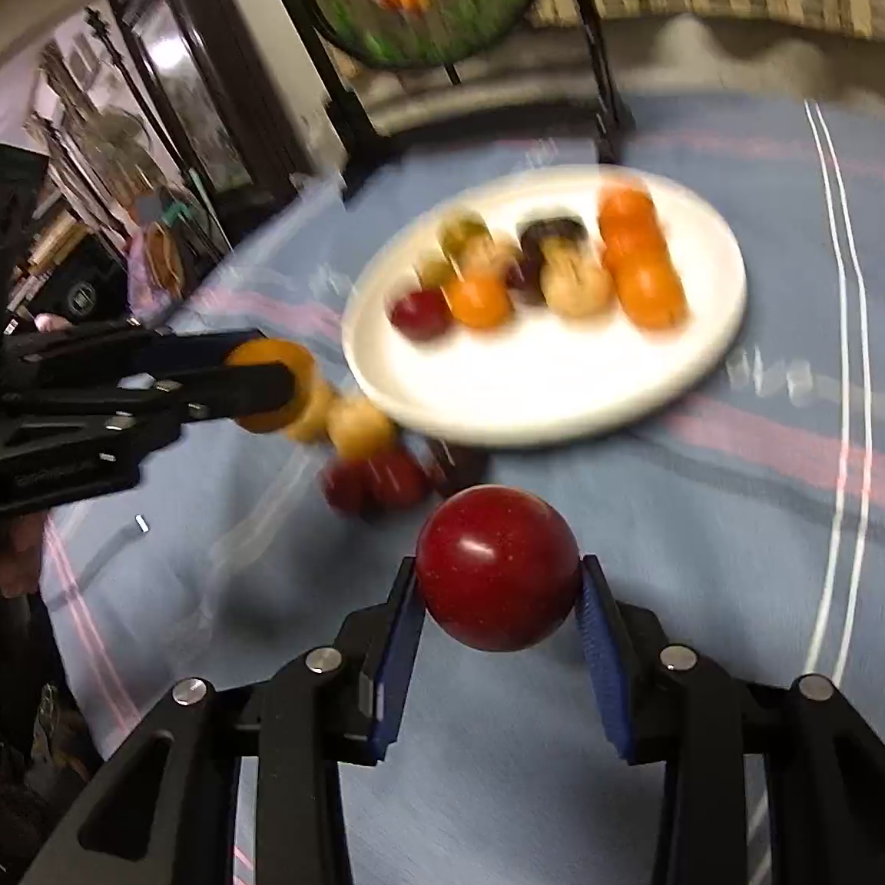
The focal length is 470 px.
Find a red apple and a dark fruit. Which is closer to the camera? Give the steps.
Red apple: pixel (498, 574), depth ≈ 9.6 cm
Dark fruit: pixel (417, 314), depth ≈ 27.9 cm
Compare the depths: 9.6 < 27.9
Closer: red apple
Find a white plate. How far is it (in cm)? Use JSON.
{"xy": [541, 379], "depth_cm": 26.2}
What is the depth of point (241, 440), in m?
0.319
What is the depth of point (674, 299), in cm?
23.2
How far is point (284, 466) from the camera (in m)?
0.292
